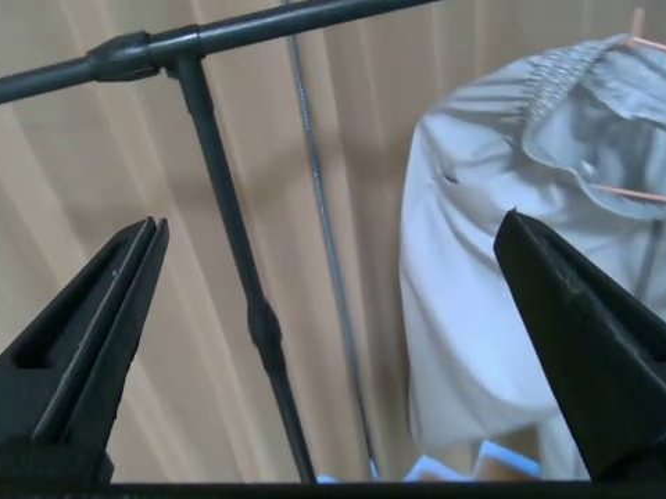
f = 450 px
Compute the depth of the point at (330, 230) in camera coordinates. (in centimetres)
68.7 cm
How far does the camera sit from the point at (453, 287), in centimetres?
64.4 cm
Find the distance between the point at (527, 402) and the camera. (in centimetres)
61.2 cm
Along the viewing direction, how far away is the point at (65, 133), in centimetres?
53.0 cm
